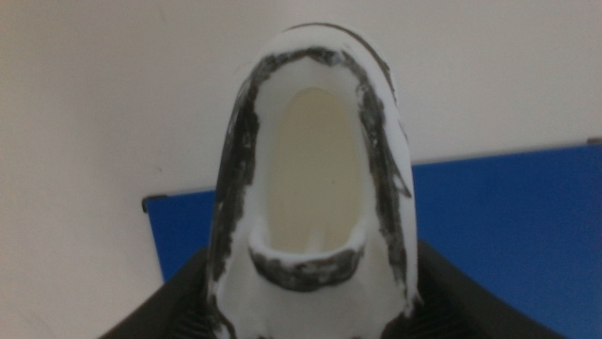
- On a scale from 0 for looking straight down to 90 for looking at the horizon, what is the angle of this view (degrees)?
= 11
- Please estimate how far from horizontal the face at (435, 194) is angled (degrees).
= 3
